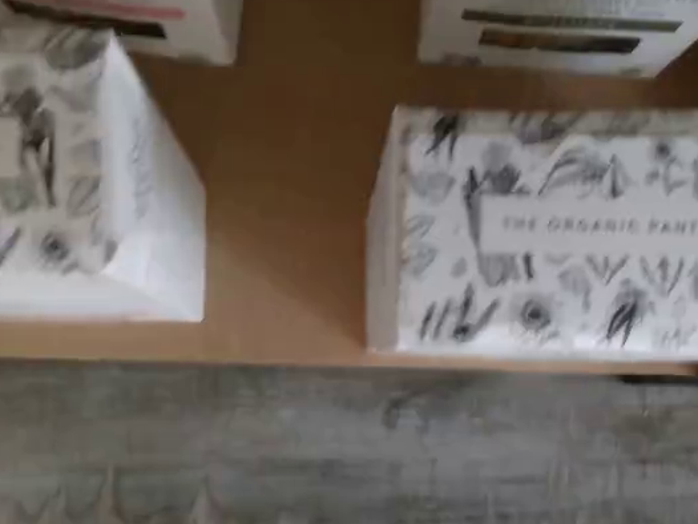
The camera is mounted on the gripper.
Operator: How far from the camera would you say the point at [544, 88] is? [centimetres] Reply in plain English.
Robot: The z-distance from the camera to the point at [544, 88] is 40.5 centimetres.
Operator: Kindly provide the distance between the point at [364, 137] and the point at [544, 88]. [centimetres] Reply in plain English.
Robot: The real-world distance between the point at [364, 137] and the point at [544, 88] is approximately 9.4 centimetres.
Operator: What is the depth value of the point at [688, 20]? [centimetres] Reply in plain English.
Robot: The point at [688, 20] lies at roughly 34.1 centimetres from the camera.
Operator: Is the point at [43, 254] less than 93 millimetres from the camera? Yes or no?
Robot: No
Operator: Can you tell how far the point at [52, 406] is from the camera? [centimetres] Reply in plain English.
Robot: The z-distance from the camera to the point at [52, 406] is 44.6 centimetres.
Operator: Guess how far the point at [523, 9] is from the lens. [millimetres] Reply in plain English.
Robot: From where the picture was taken, the point at [523, 9] is about 341 millimetres away.
